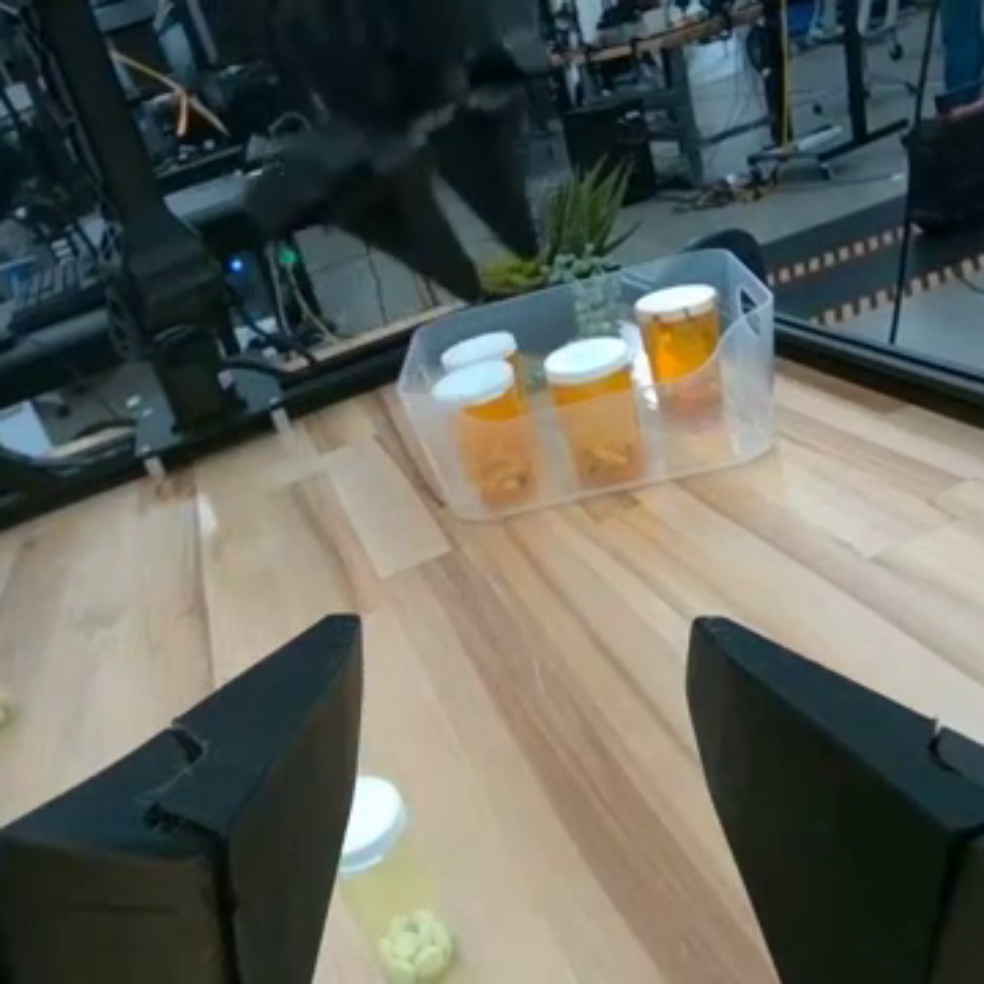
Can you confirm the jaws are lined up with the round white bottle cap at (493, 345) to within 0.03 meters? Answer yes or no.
No
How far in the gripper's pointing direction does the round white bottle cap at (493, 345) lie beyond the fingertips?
0.429 meters
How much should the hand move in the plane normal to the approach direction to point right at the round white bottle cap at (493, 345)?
Right 0.012 meters, down 0.046 meters
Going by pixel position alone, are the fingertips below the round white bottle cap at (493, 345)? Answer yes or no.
Yes
